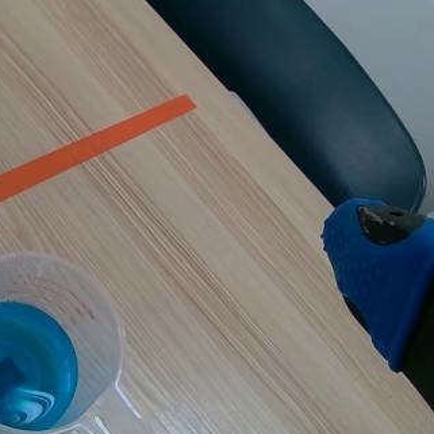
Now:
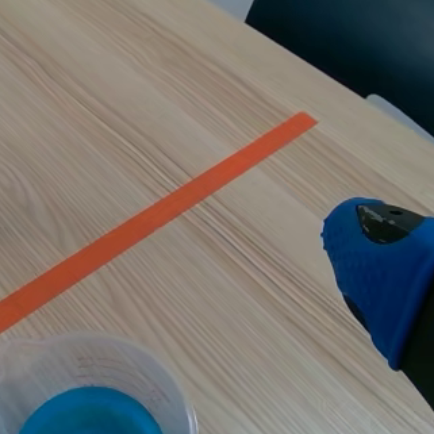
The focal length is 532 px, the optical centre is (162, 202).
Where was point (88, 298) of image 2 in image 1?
out of view
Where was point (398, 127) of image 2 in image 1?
[253, 126]
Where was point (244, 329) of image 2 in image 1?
[127, 270]
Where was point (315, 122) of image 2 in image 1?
[194, 106]
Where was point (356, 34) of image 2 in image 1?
[232, 38]
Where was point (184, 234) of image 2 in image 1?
[82, 181]
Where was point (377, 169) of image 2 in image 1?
[236, 157]
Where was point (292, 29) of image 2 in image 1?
[180, 16]
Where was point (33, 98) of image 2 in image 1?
out of view
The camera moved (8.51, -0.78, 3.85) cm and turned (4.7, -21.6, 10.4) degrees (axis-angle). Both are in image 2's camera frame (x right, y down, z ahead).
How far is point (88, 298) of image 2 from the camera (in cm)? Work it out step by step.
Match in image 1: out of view, so can't triangulate
Depth by eye ~ 35.6 cm
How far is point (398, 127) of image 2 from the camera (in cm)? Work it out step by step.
Match in image 1: (253, 126)
Lens distortion: small
Without the rotation = (253, 126) rotated by (-4.7, 21.6, -10.4) degrees = (468, 125)
Disparity in x = 468 - 398 = 70 px
Pixels from centre = 468 - 162 = 306 px
Depth = (focal length * move right - pixels from centre * move ahead) / disparity = (532 * 8.51 - 306 * 3.85) / 70 = (4527.32 - 1178.1) / 70 = 3349.22 / 70 = 47.8 cm
